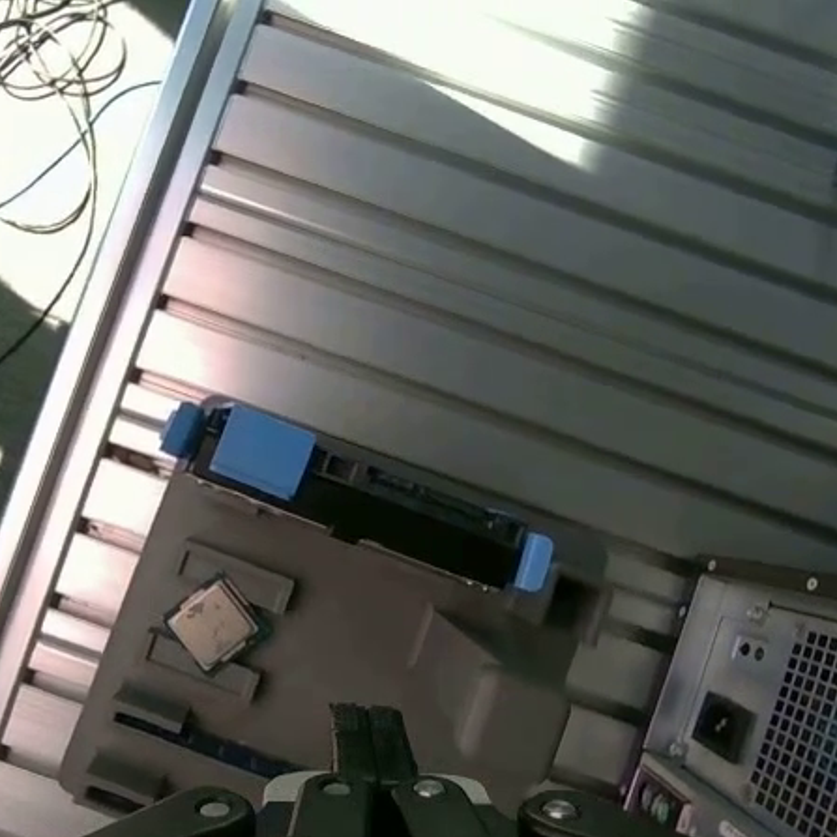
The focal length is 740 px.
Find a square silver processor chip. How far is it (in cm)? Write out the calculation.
Pixel: (214, 624)
Edge pixels: (186, 647), (245, 600)
Apparent size = √((245 − 186)² + (647 − 600)²) = 75 px
Actual size ≈ 3.5 cm
Distance = focal length × actual size ÷ apparent size = 740 × 3.5 ÷ 75 = 34.5 cm
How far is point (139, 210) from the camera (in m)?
0.377
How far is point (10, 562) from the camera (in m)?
0.369
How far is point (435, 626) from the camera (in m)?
0.358
